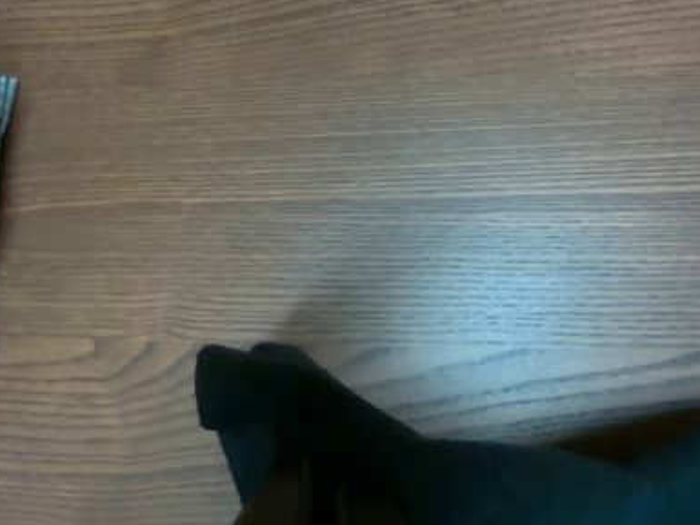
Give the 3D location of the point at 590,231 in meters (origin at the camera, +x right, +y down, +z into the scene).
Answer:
(0.143, -0.018, 0.357)

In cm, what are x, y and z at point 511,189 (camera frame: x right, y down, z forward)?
(9.9, -4.5, 36.5)

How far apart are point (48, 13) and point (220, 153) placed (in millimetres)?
172

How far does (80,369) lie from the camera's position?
36.6 centimetres

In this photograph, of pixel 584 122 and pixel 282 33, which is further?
pixel 282 33

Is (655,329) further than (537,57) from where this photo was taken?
No

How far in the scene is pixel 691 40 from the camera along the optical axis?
0.37m

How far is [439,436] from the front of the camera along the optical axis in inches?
13.54

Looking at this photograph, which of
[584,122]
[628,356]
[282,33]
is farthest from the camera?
[282,33]

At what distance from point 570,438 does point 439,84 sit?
0.23 metres

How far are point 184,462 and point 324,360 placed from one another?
0.10m

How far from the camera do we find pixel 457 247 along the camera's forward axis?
14.23 inches

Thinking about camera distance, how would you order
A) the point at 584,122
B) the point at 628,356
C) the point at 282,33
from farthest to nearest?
the point at 282,33, the point at 584,122, the point at 628,356

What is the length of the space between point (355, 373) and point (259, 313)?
0.07 meters

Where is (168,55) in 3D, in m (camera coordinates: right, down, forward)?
(-0.125, -0.142, 0.399)

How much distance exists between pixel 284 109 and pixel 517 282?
7.23 inches

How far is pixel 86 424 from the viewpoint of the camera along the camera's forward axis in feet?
1.18

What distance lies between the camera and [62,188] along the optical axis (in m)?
0.39

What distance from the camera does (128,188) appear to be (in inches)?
15.15

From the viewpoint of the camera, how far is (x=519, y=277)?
35.6 cm

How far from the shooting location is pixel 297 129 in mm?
383

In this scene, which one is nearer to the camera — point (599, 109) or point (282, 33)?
point (599, 109)

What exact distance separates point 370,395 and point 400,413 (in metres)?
0.02
